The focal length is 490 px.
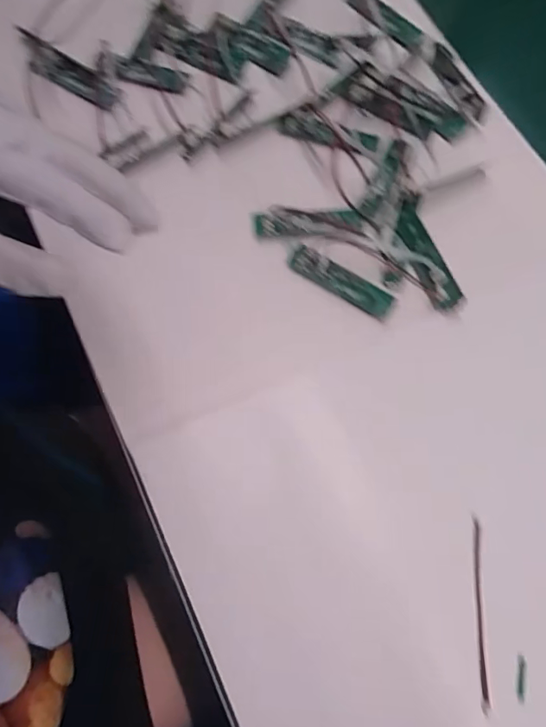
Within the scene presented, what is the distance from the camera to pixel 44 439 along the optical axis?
1.699 feet

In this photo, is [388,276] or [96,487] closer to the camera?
[388,276]

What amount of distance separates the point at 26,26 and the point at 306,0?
0.24 m

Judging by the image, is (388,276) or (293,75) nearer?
(388,276)

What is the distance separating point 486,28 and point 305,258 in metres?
0.97

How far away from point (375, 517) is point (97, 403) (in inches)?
12.17

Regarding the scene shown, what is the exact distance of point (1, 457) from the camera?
1.681 ft

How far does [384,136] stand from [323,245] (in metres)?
0.12

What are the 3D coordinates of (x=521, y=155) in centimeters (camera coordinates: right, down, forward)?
(19.4, -16.2, 38.2)

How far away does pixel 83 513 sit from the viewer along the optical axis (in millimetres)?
527

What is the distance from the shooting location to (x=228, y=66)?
0.41 meters

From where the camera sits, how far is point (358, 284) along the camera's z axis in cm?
35.5

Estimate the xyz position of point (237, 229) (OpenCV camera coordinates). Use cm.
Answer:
(-2.7, -10.1, 37.1)

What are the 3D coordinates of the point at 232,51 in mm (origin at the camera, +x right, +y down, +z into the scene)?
(-34, -265, 419)

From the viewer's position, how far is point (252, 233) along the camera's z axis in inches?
14.52

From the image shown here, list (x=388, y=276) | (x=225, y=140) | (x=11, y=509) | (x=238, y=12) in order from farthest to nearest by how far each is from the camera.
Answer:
1. (x=11, y=509)
2. (x=238, y=12)
3. (x=225, y=140)
4. (x=388, y=276)

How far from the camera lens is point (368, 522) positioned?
374 millimetres

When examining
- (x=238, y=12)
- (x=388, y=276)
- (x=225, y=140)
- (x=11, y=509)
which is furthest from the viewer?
(x=11, y=509)

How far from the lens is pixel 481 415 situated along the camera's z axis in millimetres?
347

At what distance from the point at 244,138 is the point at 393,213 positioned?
132mm

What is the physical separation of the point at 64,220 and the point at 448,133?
32.5cm

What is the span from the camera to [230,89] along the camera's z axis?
1.363 feet
